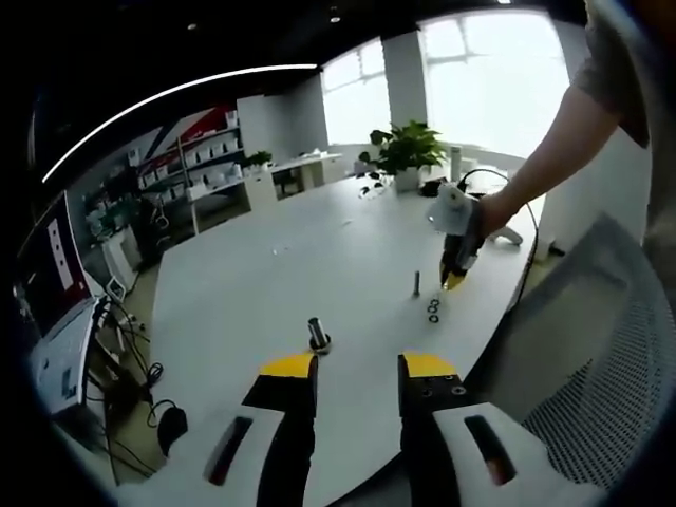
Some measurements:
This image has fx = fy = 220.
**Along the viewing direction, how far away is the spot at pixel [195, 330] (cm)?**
Close to 39.2 centimeters.

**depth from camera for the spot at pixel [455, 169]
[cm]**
111.8 centimeters.

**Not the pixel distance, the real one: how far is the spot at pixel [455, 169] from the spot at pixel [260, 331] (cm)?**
123.1 centimeters or so.

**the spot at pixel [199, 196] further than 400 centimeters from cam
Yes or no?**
No.

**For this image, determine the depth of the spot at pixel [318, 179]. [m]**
Somewhere near 3.659 meters.

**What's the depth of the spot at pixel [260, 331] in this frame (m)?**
The depth is 0.390 meters.

